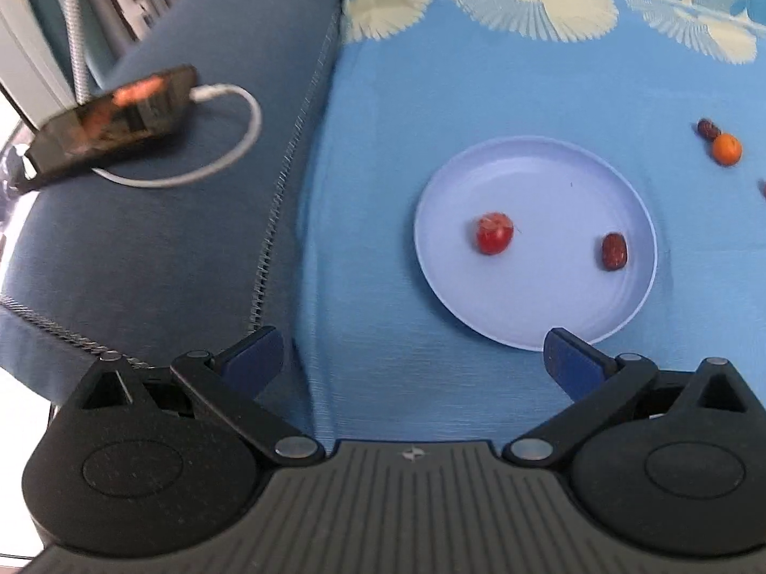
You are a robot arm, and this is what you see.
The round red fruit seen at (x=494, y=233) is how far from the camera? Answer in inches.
12.2 inches
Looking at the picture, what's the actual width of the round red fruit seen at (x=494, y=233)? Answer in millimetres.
33 millimetres
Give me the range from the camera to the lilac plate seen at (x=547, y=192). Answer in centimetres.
35.1 centimetres
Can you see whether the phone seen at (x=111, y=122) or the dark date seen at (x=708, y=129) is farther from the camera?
the dark date
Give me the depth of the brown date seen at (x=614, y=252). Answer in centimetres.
29.9 centimetres
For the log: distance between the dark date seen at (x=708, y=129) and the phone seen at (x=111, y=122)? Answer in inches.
22.8 inches
